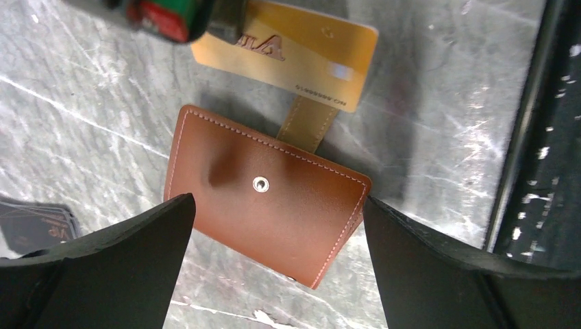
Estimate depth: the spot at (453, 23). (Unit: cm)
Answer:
11.7 cm
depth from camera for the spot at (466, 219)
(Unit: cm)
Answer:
14.8 cm
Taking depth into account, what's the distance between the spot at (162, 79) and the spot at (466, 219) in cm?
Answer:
17.6 cm
